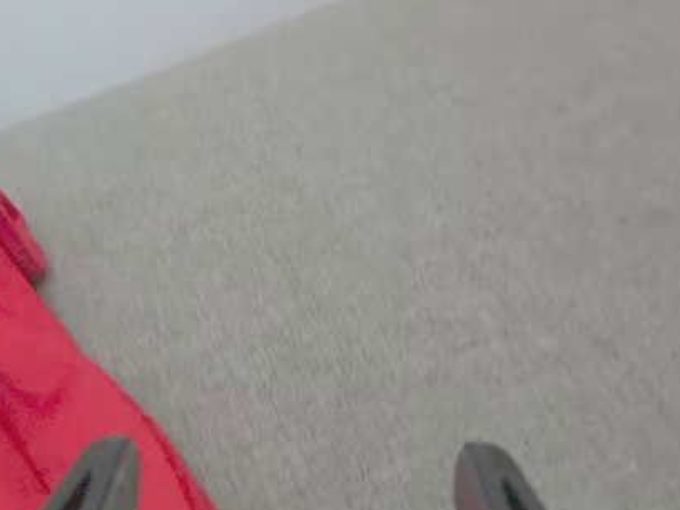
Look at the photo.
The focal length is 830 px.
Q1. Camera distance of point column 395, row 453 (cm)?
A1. Roughly 20.4 centimetres

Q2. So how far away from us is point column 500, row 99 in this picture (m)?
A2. Roughly 0.319 metres

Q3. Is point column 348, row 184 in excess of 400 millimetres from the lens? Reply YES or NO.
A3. NO

